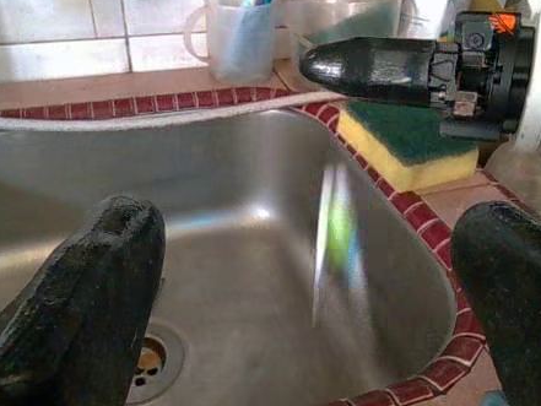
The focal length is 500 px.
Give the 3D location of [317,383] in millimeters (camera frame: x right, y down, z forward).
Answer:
(39, 153, 422)

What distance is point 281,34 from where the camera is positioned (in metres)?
0.477

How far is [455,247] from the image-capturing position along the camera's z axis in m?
0.103

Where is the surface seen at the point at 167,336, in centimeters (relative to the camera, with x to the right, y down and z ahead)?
(-9.5, 12.2, 45.5)

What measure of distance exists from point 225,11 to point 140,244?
1.361ft

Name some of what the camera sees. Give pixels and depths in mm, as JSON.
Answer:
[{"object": "sponge", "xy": [406, 141], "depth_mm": 374}]

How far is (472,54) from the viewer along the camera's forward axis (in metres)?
0.217

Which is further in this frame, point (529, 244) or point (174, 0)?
point (174, 0)

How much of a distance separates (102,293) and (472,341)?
0.778ft

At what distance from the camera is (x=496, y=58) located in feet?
0.718

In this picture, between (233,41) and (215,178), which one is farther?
(215,178)

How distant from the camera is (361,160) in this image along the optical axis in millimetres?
402

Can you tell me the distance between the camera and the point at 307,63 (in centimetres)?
25.5

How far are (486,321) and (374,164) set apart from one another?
0.304m

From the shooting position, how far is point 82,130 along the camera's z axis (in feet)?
1.429

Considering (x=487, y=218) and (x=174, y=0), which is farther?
(x=174, y=0)

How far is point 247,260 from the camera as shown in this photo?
523 mm

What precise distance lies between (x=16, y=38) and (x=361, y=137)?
0.346 metres
